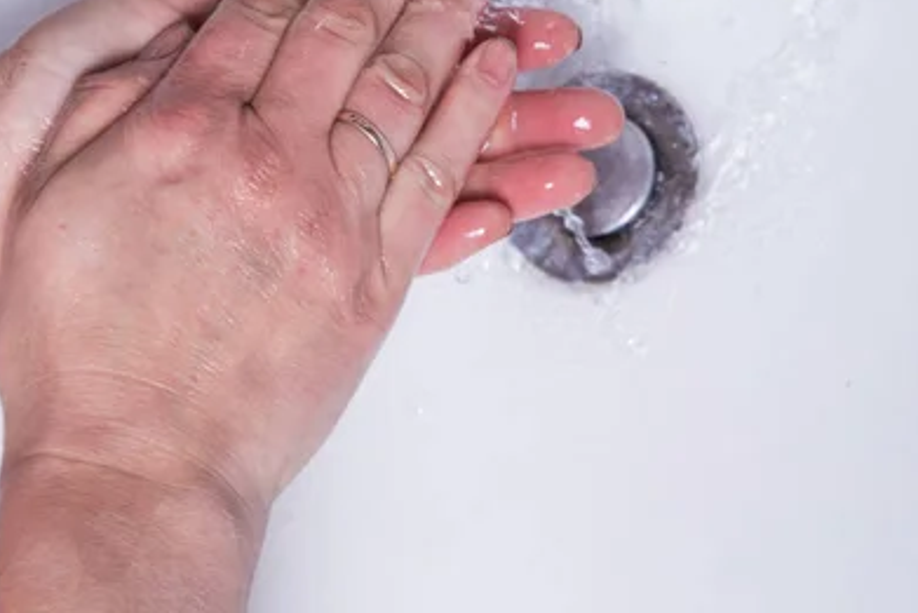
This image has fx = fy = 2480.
**The spot at pixel (757, 34) to the metal drain cover @ (623, 189), how far?
(A) 222 mm
(B) 61 mm
(C) 422 mm
(D) 117 mm**
B

**In this picture, how far from the camera is the spot at pixel (757, 34)?
(A) 196 mm
(B) 377 mm
(C) 724 mm**
C

**What is the distance between the camera and the metal drain cover @ (623, 189)?
(A) 742 mm
(B) 1528 mm
(C) 1065 mm**
A

**Estimate the distance from the camera to the spot at pixel (827, 367).
(A) 982 mm
(B) 696 mm
(C) 493 mm
(D) 349 mm**
B

**What distance is there between the spot at pixel (827, 367) and the spot at pixel (444, 116)?
(A) 129 mm
(B) 616 mm
(C) 1345 mm
(D) 282 mm**
A

**Could you check if the spot at pixel (444, 116) is closer to the camera than 1000 mm?
(A) Yes
(B) No**
A

**What's the depth to the spot at pixel (548, 149)?
(A) 371 mm
(B) 722 mm**
B

